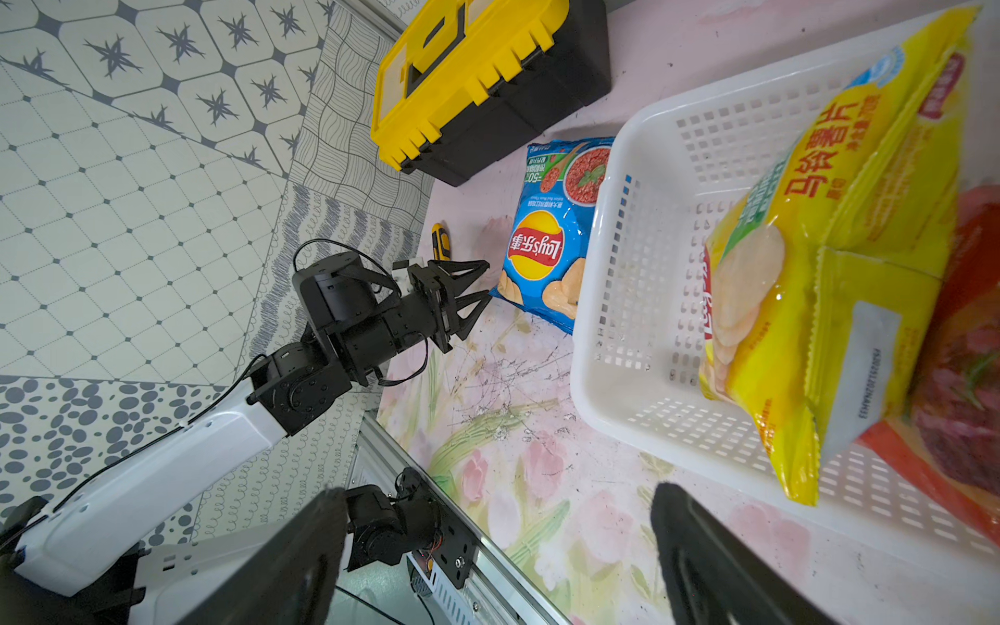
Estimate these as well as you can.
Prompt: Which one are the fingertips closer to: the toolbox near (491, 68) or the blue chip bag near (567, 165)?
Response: blue chip bag

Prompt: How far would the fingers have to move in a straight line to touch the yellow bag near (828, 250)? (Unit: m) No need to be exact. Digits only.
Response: 0.16

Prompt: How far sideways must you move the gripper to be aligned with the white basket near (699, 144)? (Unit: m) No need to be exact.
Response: right 0.18

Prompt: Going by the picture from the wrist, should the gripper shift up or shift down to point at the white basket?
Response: up

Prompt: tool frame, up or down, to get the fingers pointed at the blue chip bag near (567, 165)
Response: up

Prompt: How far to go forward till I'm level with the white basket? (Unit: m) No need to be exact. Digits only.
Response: 0.28

